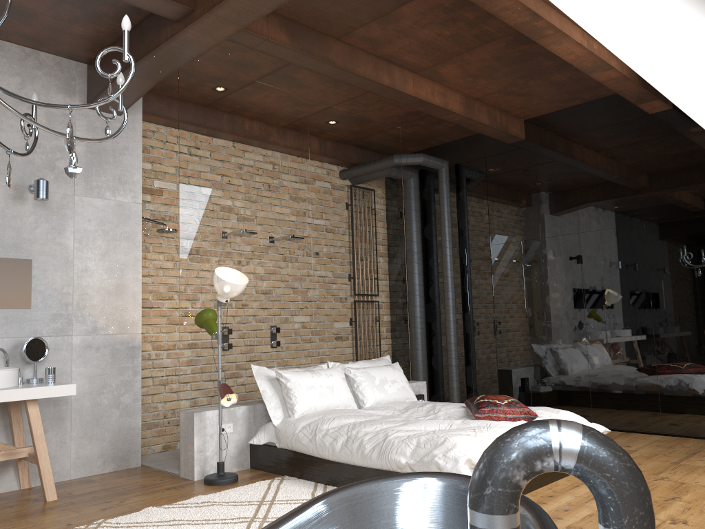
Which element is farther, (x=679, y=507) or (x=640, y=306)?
(x=640, y=306)

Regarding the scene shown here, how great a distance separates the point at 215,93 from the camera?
17.2 feet

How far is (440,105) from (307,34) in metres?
1.66

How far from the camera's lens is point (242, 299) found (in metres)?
5.24

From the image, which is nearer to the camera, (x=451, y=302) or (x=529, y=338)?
(x=529, y=338)

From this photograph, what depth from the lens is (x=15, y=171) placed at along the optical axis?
4641 mm

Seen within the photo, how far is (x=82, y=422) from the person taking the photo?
4.81 m

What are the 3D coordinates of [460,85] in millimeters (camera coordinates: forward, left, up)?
(5856, -1033, 1713)

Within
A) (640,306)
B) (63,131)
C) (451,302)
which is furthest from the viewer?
(451,302)

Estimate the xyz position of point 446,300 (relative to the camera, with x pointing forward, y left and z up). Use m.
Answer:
(7.23, -1.11, -0.43)

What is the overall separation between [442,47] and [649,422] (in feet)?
13.0

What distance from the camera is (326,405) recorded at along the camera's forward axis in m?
4.95

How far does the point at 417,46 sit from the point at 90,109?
2768 millimetres

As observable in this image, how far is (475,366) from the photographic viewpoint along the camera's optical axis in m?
7.20

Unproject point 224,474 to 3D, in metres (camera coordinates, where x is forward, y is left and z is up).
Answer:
(4.51, 0.95, -1.55)

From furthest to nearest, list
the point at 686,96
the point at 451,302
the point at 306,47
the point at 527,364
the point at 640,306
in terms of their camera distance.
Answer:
the point at 451,302 → the point at 527,364 → the point at 640,306 → the point at 306,47 → the point at 686,96

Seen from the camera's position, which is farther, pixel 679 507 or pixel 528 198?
pixel 528 198

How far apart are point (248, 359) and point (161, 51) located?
99.5 inches

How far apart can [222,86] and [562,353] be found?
14.2 ft

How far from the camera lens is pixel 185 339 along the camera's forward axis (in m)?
4.82

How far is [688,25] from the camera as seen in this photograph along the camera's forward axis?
3.38 ft

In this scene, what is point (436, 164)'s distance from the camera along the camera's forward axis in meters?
7.27

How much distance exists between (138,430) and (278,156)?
2.71 meters
